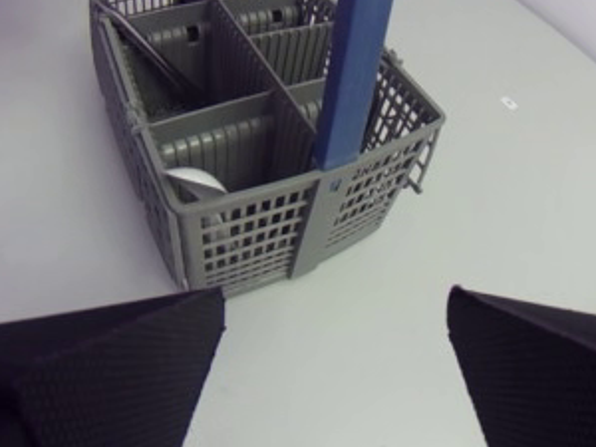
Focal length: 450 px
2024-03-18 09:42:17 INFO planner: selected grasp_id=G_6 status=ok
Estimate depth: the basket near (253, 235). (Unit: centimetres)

21.7

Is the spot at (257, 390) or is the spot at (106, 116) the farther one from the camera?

spot at (106, 116)

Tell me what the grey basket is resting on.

The grey basket is on a white surface.

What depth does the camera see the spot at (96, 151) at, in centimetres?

32.7

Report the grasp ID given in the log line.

The grasp ID is G_6.

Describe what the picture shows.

A grey plastic basket with divided compartments and a blue upright bar sits on a white surface, with two dark gripper fingers in the foreground.

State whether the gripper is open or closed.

It is open.

